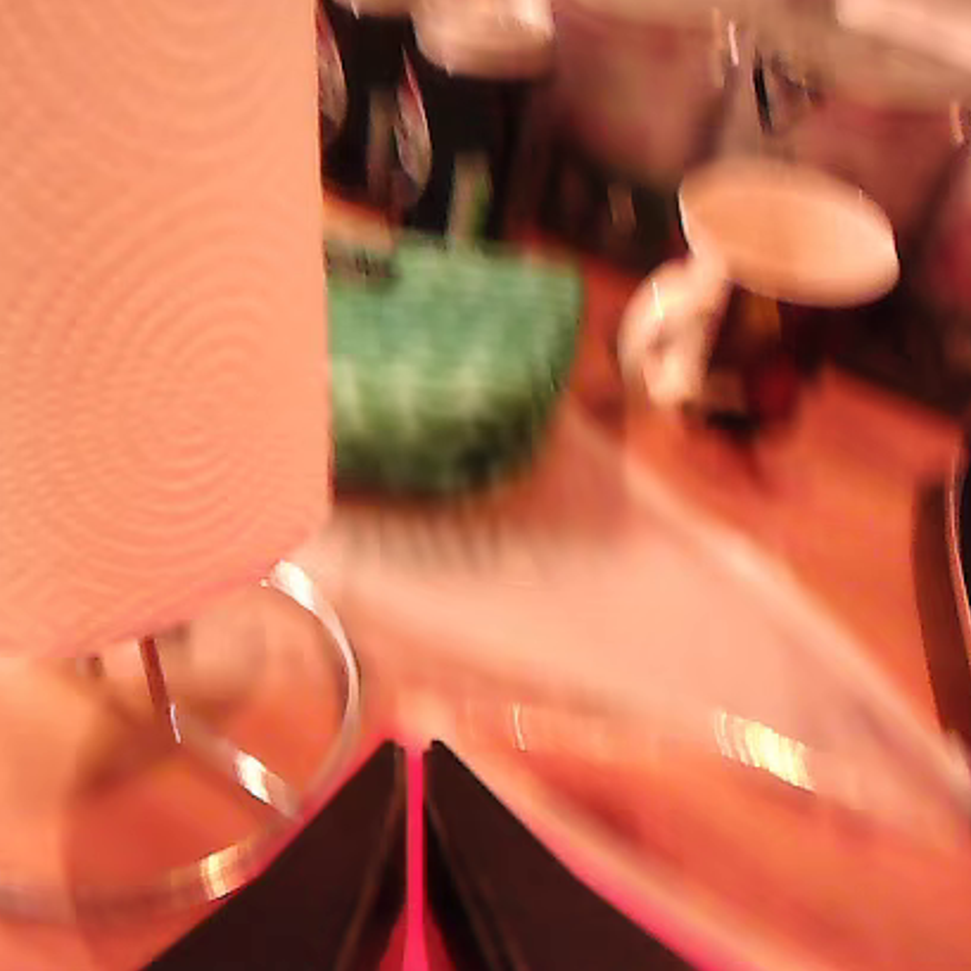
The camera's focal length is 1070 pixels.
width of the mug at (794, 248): 7.1 cm
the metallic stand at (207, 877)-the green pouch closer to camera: the metallic stand
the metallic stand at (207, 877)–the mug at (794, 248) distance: 32.8 cm
